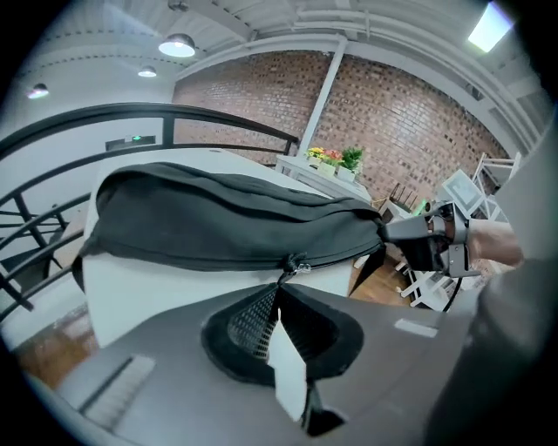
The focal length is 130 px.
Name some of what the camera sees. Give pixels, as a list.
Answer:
- bag [227,218]

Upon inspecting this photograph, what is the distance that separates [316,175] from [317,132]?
102.3 cm

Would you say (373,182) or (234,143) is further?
(234,143)

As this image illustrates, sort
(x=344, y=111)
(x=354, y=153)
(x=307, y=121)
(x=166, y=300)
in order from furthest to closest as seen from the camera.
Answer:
(x=307, y=121), (x=344, y=111), (x=354, y=153), (x=166, y=300)

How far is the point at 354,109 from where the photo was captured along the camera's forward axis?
3.843 feet

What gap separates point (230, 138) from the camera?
7.430 ft

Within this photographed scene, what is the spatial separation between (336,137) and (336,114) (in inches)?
11.71

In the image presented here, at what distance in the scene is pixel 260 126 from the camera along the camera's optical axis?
1022 millimetres

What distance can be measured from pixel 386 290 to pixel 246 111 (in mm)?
3323

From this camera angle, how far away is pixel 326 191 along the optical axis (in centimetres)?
101.3

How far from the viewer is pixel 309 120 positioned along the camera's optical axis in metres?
1.367

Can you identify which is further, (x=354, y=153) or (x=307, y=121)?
(x=307, y=121)

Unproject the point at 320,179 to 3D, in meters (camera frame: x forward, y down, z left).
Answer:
(0.940, -0.300, -0.305)

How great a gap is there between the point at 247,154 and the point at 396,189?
236.0 centimetres

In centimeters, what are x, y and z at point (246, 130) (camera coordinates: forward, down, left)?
(203.0, -159.0, 58.9)

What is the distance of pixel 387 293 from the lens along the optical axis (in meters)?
1.108

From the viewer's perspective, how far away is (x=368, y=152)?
50.83 inches

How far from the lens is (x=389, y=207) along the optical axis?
46.10 inches
